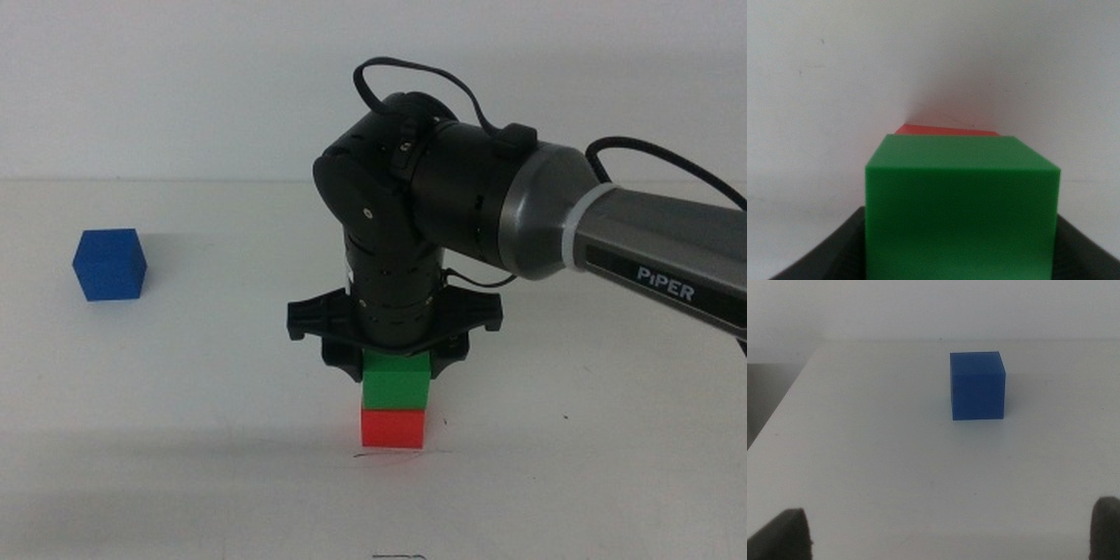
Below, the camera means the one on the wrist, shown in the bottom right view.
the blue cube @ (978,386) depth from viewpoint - 17.0 in
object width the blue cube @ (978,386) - 2.0 in
